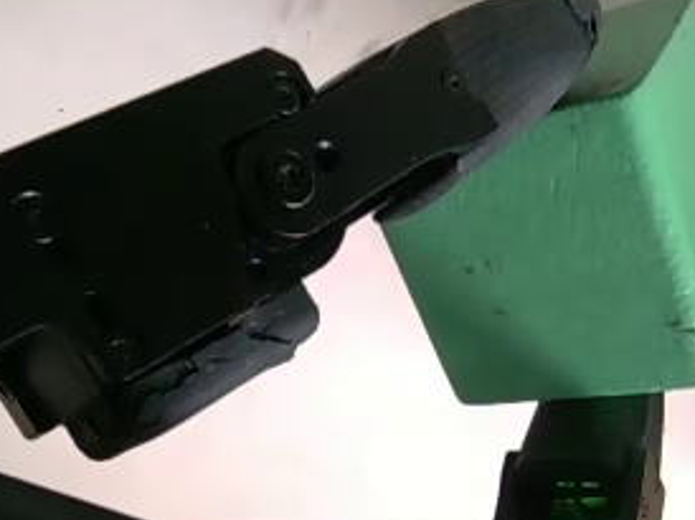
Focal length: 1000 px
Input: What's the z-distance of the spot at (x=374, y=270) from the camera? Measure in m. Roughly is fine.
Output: 0.33 meters
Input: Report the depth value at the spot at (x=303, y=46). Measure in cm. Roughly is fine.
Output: 28 centimeters
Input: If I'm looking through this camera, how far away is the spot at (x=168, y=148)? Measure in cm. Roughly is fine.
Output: 9 centimeters
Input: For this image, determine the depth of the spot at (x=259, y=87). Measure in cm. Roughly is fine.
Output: 10 centimeters
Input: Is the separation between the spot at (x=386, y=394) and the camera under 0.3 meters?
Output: No
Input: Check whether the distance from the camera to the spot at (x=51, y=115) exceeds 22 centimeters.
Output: Yes
